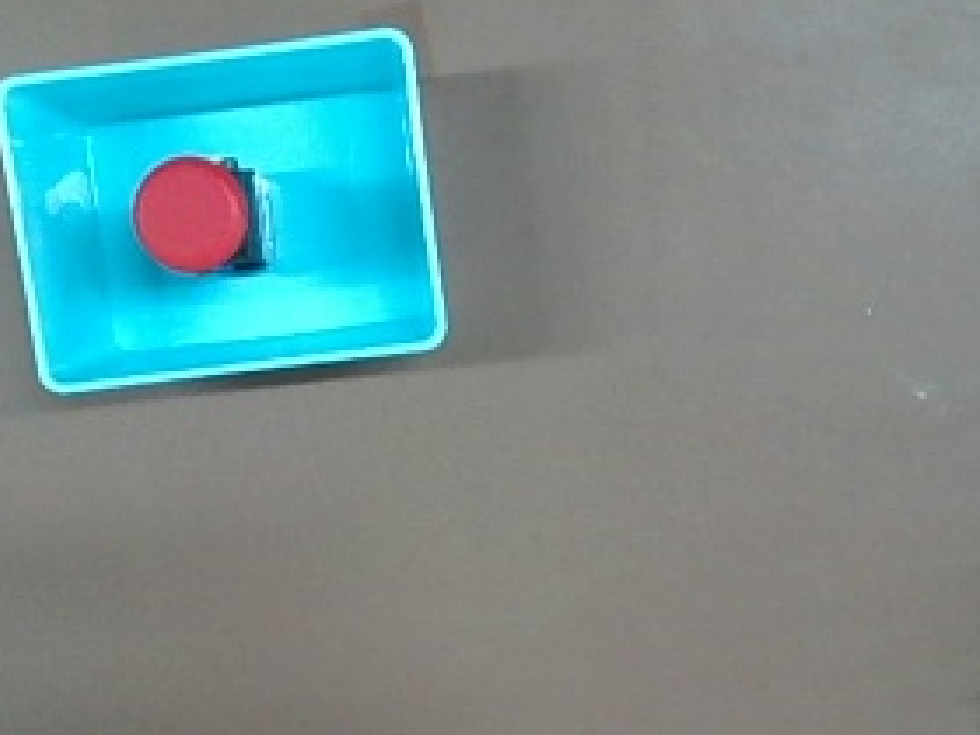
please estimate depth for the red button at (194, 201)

17.8 inches.

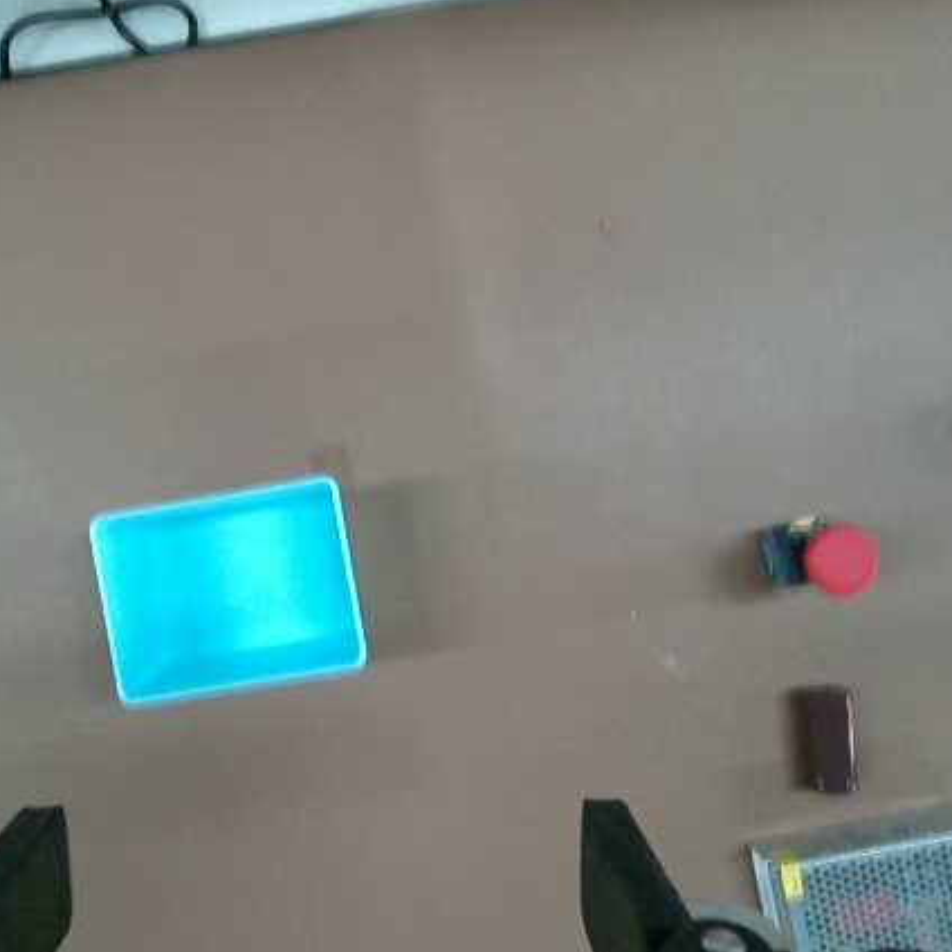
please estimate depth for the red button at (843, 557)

18.5 inches.

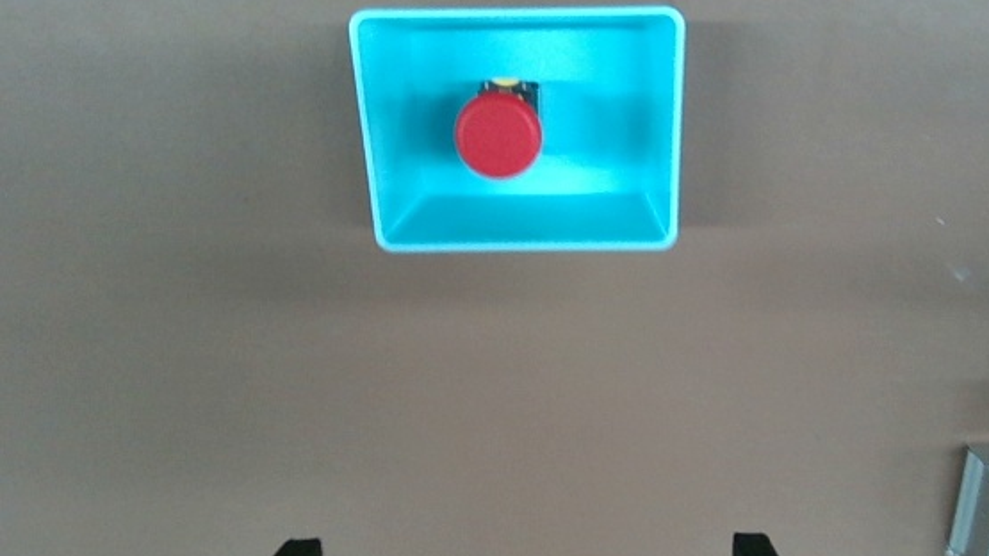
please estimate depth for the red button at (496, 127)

11.8 inches.

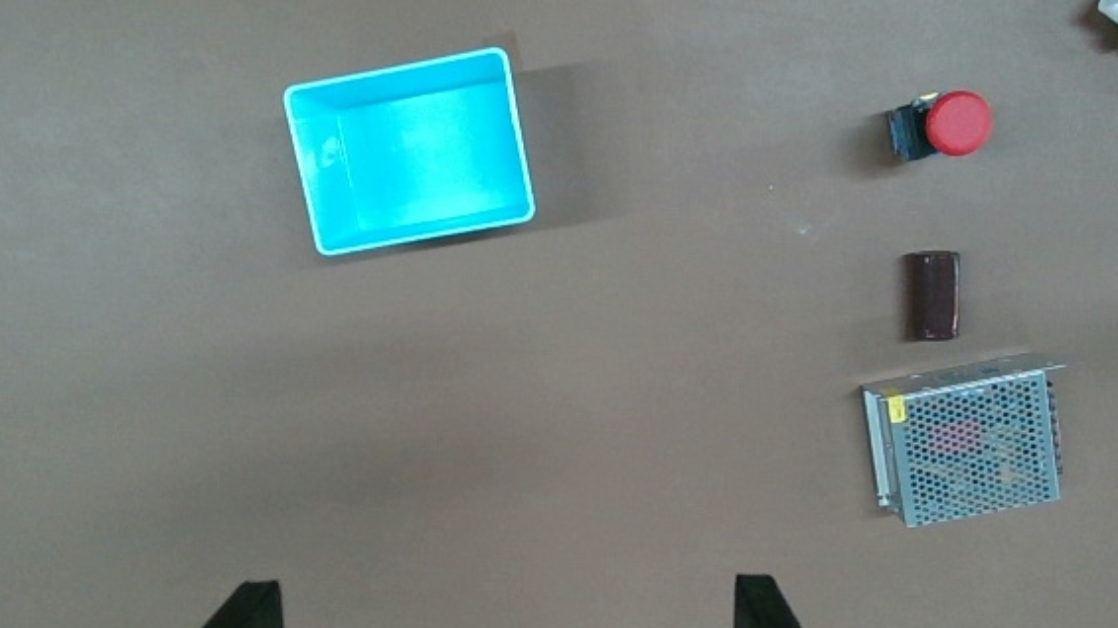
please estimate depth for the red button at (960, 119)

18.1 inches.

